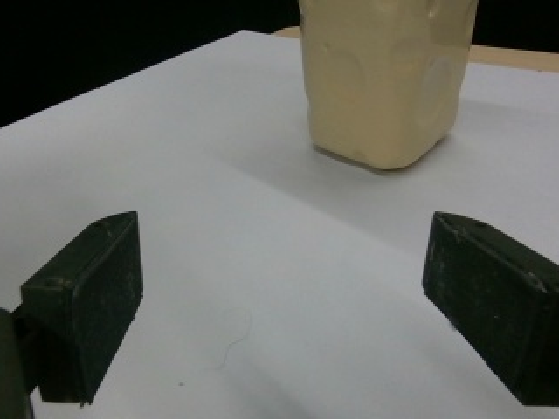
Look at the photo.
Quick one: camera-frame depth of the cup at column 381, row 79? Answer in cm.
20.8 centimetres
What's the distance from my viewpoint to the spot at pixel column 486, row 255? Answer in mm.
81 millimetres
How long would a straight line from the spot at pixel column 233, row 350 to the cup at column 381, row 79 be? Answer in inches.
6.2 inches
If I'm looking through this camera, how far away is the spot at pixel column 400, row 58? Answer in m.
0.198 metres
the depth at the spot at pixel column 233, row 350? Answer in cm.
16.6 centimetres
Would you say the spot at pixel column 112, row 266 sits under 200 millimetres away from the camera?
Yes
